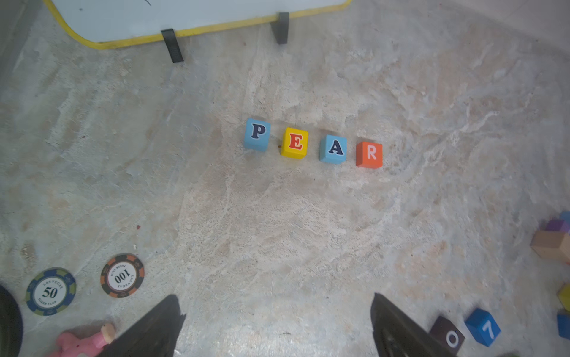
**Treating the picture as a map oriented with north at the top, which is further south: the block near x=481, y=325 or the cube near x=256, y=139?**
The block

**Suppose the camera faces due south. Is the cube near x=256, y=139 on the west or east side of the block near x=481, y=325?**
East

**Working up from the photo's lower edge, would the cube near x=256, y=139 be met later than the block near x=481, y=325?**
Yes

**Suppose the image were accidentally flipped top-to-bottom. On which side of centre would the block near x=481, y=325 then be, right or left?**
Right

